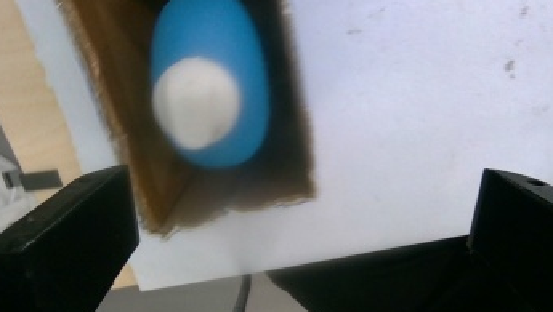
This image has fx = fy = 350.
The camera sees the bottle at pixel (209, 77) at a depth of 13 cm.
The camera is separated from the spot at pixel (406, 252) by 50 cm.
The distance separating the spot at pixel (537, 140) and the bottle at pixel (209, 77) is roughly 34 cm.
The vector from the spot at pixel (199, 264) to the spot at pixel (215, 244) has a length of 3 cm.
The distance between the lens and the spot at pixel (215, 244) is 37 cm.
